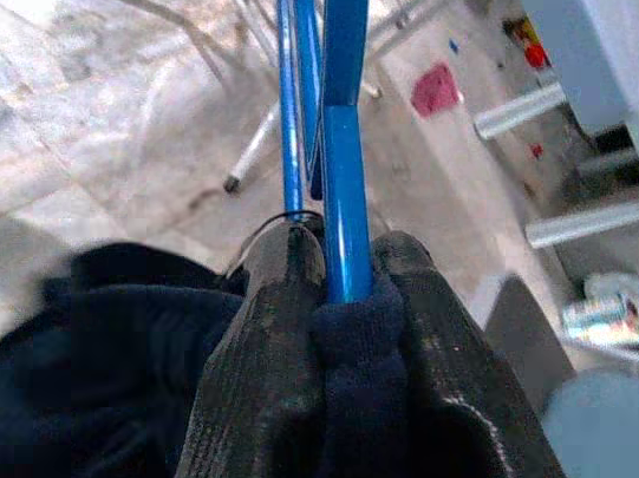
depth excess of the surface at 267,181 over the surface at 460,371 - 99.3 centimetres
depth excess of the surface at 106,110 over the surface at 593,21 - 47.3 centimetres
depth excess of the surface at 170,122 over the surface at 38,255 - 18.8 centimetres
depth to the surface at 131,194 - 86.4 centimetres
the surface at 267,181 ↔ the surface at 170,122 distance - 23.8 centimetres
